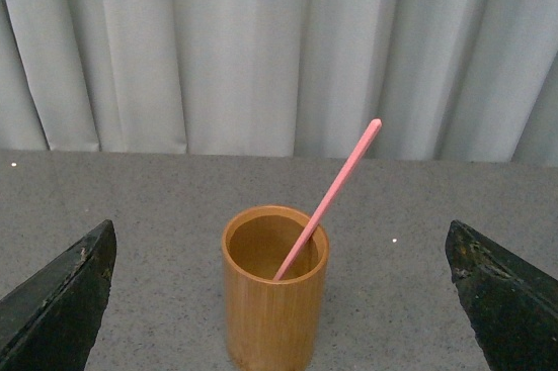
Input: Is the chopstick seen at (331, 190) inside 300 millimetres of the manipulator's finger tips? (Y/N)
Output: Y
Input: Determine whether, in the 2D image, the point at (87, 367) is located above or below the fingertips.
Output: below
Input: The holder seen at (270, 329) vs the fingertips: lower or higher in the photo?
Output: lower
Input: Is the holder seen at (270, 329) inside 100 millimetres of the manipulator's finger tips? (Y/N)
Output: N
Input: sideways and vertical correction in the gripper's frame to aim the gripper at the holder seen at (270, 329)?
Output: right by 15 millimetres and down by 203 millimetres
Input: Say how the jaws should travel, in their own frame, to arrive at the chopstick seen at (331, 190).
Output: right by 60 millimetres, down by 116 millimetres and forward by 170 millimetres
